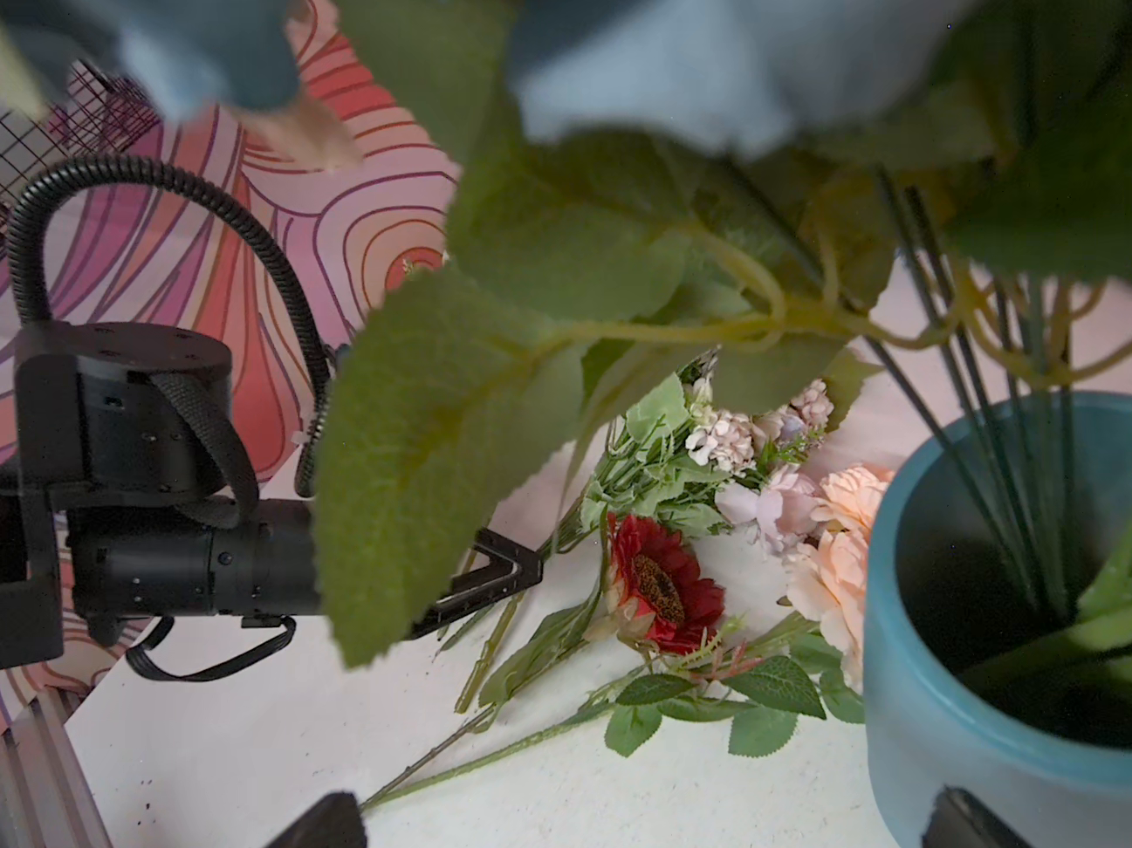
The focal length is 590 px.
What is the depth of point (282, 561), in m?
0.285
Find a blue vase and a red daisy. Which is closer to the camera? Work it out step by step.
Blue vase: at (1099, 789), depth ≈ 11.1 cm
Red daisy: at (668, 608), depth ≈ 32.3 cm
Comparison: 11.1 < 32.3
Closer to the camera: blue vase
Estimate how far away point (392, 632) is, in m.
0.078
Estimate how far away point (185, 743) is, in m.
0.458
